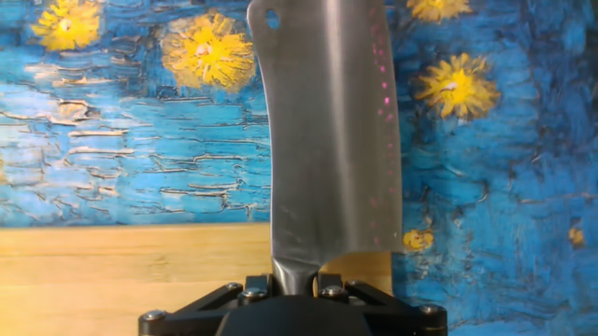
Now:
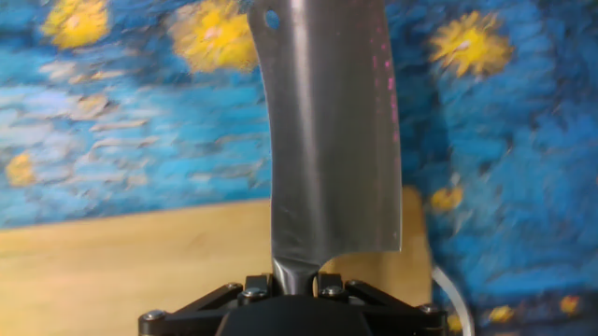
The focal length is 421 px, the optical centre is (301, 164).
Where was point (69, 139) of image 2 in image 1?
[45, 142]
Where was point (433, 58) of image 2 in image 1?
[419, 96]
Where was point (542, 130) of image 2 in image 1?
[519, 178]
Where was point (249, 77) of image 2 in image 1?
[236, 96]
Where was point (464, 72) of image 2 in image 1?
[449, 113]
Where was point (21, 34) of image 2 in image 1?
[10, 31]
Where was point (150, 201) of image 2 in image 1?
[121, 212]
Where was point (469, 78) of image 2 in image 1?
[453, 120]
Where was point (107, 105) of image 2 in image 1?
[88, 111]
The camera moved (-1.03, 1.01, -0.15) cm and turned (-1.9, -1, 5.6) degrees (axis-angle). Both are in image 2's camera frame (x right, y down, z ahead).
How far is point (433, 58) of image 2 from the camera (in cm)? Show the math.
Same point in image 1: (419, 96)
Lens distortion: small
Without the rotation = (419, 96) rotated by (1.9, 1, -5.6) degrees = (420, 70)
Shift in x = 420 − 433 = -13 px
Pixels from centre = 420 − 301 = 119 px
Depth = (focal length × move right − pixels from centre × move ahead) ÷ shift = (421 × (-1.03) − 119 × (-0.15)) ÷ (-13) = (-433.63 − (-17.85)) ÷ (-13) = -415.78 ÷ (-13) = 32.0 cm
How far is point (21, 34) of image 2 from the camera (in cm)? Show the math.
Same point in image 1: (10, 31)
Lens distortion: small
Without the rotation = (10, 31) rotated by (1.9, 1, -5.6) degrees = (6, 46)
Shift in x = 6 − 21 = -15 px
Pixels from centre = 6 − 301 = -295 px
Depth = (focal length × move right − pixels from centre × move ahead) ÷ shift = (421 × (-1.03) − (-295) × (-0.15)) ÷ (-15) = (-433.63 − 44.25) ÷ (-15) = -477.88 ÷ (-15) = 31.9 cm
